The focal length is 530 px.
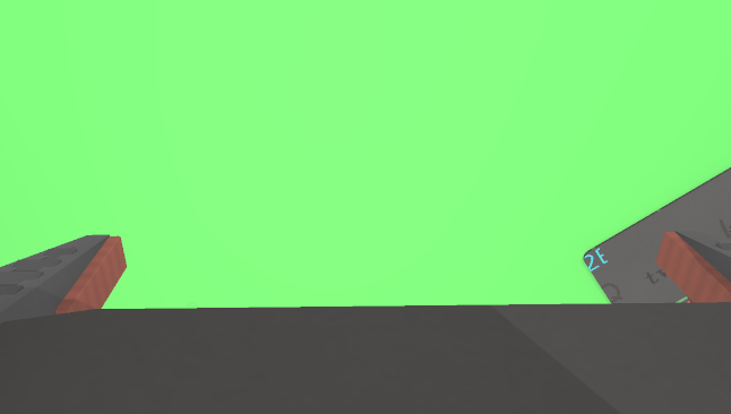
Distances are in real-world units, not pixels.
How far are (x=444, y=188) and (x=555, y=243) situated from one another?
0.05 m

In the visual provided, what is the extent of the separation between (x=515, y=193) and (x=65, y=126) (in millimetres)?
142

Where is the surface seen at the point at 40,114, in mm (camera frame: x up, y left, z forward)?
(27, 96, 154)

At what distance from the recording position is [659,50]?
0.520ft

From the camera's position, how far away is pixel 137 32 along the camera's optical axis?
146 mm

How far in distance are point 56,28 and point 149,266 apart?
79 mm

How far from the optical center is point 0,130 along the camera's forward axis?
0.15 meters

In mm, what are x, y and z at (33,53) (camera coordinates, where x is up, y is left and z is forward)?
(43, 94, 146)

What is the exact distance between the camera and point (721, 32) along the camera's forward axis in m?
0.16

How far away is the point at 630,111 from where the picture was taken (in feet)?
0.55

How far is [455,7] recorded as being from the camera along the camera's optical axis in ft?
0.49

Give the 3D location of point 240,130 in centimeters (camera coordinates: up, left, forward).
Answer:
(2.3, 3.8, 16.1)

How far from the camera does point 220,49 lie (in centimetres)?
14.9

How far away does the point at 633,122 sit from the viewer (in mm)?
168

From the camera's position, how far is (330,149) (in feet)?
0.54
